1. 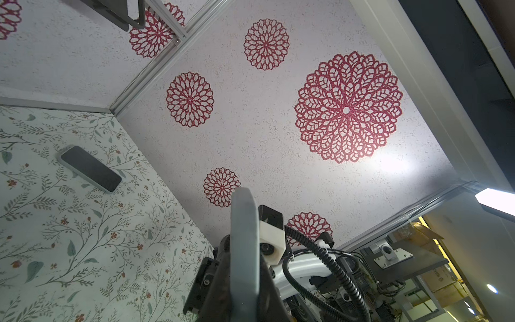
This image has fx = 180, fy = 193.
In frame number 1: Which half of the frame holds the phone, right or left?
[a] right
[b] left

b

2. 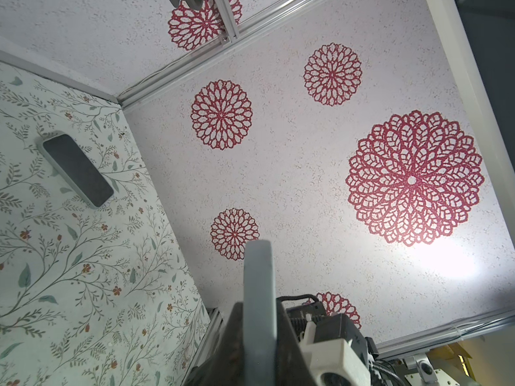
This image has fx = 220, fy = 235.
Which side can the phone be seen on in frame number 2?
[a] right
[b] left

b

